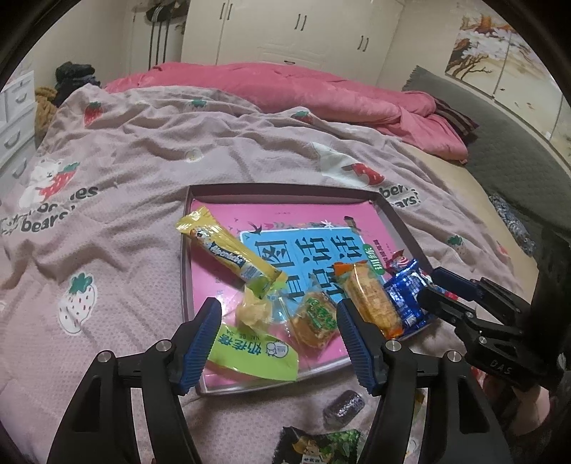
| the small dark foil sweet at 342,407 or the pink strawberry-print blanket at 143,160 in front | The small dark foil sweet |
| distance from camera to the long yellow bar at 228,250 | 20.0 cm |
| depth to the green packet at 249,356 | 16.0 cm |
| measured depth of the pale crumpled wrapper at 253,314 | 16.8 cm |
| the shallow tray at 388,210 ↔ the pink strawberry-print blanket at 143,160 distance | 40.6 cm |
